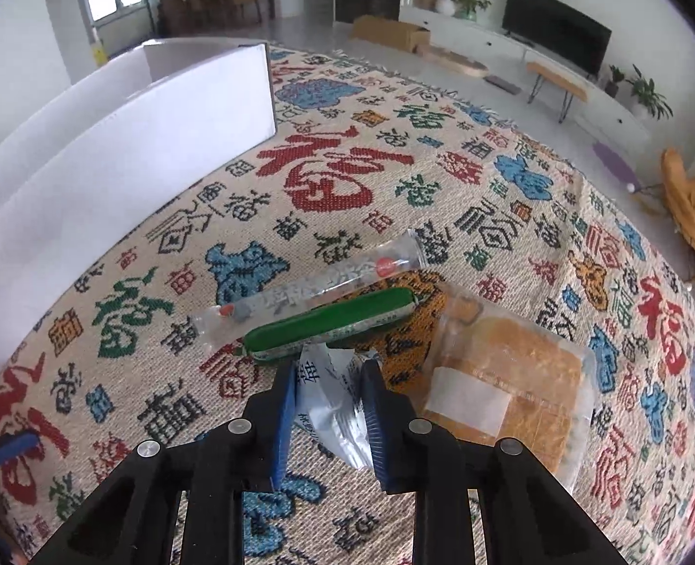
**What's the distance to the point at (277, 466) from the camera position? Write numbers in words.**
seven centimetres

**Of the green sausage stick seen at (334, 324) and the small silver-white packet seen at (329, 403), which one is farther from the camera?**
the green sausage stick

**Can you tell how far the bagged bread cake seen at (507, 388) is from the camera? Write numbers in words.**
eleven centimetres

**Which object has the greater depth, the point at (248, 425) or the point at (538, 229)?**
the point at (538, 229)

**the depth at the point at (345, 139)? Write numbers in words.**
twenty-eight centimetres

